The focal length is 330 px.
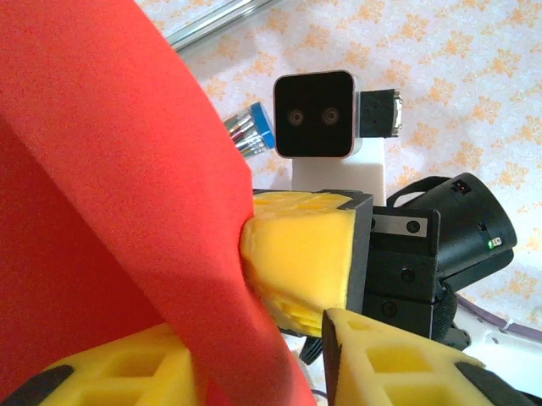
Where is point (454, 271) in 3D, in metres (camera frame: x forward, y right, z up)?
(0.218, 0.123, -0.045)

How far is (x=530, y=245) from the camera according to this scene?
0.608 metres

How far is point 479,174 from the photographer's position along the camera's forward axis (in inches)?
25.41

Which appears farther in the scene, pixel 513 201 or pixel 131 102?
pixel 513 201

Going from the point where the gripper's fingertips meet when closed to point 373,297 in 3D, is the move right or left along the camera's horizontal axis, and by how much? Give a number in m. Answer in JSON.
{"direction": "right", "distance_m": 0.047}

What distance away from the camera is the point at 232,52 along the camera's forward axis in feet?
2.426

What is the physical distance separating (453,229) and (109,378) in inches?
8.11

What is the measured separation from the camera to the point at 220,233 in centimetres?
7.9

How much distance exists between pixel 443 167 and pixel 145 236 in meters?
0.706

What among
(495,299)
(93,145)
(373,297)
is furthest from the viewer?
(495,299)

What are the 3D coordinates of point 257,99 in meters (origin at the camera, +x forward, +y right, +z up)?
(0.736, -0.020, 0.231)

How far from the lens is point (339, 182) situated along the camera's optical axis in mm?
183

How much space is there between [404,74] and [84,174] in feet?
2.393

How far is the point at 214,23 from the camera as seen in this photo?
2.343ft

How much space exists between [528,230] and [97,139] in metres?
0.768

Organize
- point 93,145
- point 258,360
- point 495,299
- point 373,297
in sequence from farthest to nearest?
1. point 495,299
2. point 373,297
3. point 258,360
4. point 93,145

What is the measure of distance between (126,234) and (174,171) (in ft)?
0.052

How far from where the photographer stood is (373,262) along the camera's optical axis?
0.507 feet

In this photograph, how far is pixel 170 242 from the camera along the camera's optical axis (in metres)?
0.070

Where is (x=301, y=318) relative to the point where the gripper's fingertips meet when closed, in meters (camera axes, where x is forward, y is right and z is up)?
(0.010, 0.010, -0.001)

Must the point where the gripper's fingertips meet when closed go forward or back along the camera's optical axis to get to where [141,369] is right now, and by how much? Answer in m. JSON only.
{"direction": "back", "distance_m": 0.022}

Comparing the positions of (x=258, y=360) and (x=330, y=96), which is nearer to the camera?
(x=258, y=360)

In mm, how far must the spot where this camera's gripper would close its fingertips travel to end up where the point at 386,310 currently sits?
75

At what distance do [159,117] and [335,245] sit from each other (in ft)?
0.198

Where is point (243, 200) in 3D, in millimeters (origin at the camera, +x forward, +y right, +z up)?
(92, -6, 1)

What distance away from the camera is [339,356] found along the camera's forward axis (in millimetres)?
75
